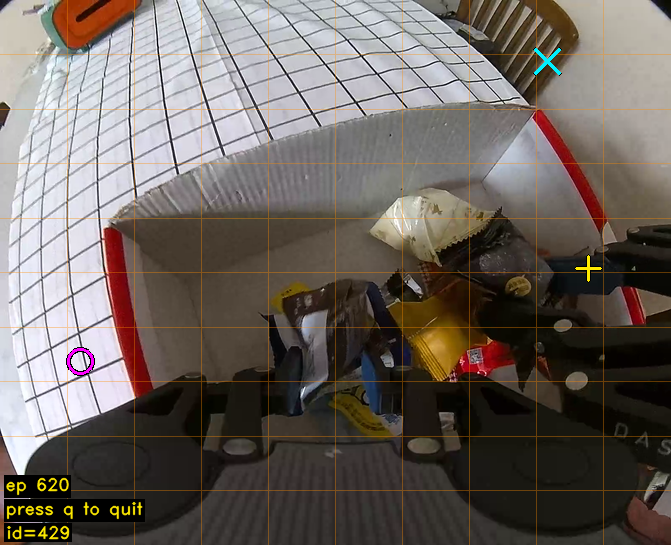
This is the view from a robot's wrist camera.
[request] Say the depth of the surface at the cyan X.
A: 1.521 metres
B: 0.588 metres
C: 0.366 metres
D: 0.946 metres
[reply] B
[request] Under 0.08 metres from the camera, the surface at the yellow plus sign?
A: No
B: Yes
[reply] A
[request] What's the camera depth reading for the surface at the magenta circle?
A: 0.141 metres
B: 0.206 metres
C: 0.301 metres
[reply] B
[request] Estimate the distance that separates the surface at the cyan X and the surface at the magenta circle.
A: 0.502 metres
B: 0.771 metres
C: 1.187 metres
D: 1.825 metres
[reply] C
